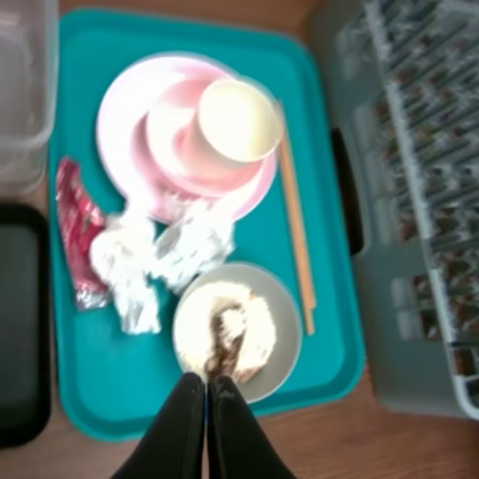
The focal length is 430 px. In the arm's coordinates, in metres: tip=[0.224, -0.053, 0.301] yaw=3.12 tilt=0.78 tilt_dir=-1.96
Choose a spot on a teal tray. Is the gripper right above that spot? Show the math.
Teal tray: at (119, 367)
Going straight down, the gripper lands at: (86, 364)
Offset right in the picture ≈ 0.028 m
Offset up in the picture ≈ -0.002 m
Picture right, in the arm's axes = (cos(yaw), sin(yaw)) = (cos(3.12), sin(3.12)) = (-1.000, 0.022)
Picture up, in the arm's axes = (-sin(yaw), cos(yaw)) = (-0.022, -1.000)
Move = offset right × picture right + offset up × picture up = 0.028 × (-1.000, 0.022) + (-0.002) × (-0.022, -1.000) = (-0.028, 0.003) m
Goal = tip + move = (0.224, -0.053) + (-0.028, 0.003) = (0.196, -0.050) m
Length of the move = √((-0.028)² + 0.003²) = 0.028 m
Lined up (within 0.02 m)? 0.028 ≥ 0.02, so no
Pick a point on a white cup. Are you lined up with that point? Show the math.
White cup: at (234, 133)
Going straight down, the gripper lands at: (86, 364)
Offset right in the picture ≈ 0.099 m
Offset up in the picture ≈ 0.190 m
Picture right, in the arm's axes = (cos(yaw), sin(yaw)) = (cos(3.12), sin(3.12)) = (-1.000, 0.022)
Picture up, in the arm's axes = (-sin(yaw), cos(yaw)) = (-0.022, -1.000)
Move = offset right × picture right + offset up × picture up = 0.099 × (-1.000, 0.022) + 0.190 × (-0.022, -1.000) = (-0.103, -0.188) m
Goal = tip + move = (0.224, -0.053) + (-0.103, -0.188) = (0.121, -0.241) m
Length of the move = √((-0.103)² + (-0.188)²) = 0.214 m
Lined up (within 0.02 m)? 0.214 ≥ 0.02, so no
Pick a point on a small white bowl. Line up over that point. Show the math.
Small white bowl: at (242, 273)
Going straight down, the gripper lands at: (86, 364)
Offset right in the picture ≈ 0.131 m
Offset up in the picture ≈ 0.083 m
Picture right, in the arm's axes = (cos(yaw), sin(yaw)) = (cos(3.12), sin(3.12)) = (-1.000, 0.022)
Picture up, in the arm's axes = (-sin(yaw), cos(yaw)) = (-0.022, -1.000)
Move = offset right × picture right + offset up × picture up = 0.131 × (-1.000, 0.022) + 0.083 × (-0.022, -1.000) = (-0.133, -0.080) m
Goal = tip + move = (0.224, -0.053) + (-0.133, -0.080) = (0.091, -0.133) m
Length of the move = √((-0.133)² + (-0.080)²) = 0.155 m
Already lined up (within 0.02 m)? 0.155 ≥ 0.02, so no
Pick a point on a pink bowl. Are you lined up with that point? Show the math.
Pink bowl: at (201, 177)
Going straight down, the gripper lands at: (86, 364)
Offset right in the picture ≈ 0.091 m
Offset up in the picture ≈ 0.175 m
Picture right, in the arm's axes = (cos(yaw), sin(yaw)) = (cos(3.12), sin(3.12)) = (-1.000, 0.022)
Picture up, in the arm's axes = (-sin(yaw), cos(yaw)) = (-0.022, -1.000)
Move = offset right × picture right + offset up × picture up = 0.091 × (-1.000, 0.022) + 0.175 × (-0.022, -1.000) = (-0.095, -0.173) m
Goal = tip + move = (0.224, -0.053) + (-0.095, -0.173) = (0.129, -0.226) m
Length of the move = √((-0.095)² + (-0.173)²) = 0.197 m
Lined up (within 0.02 m)? 0.197 ≥ 0.02, so no
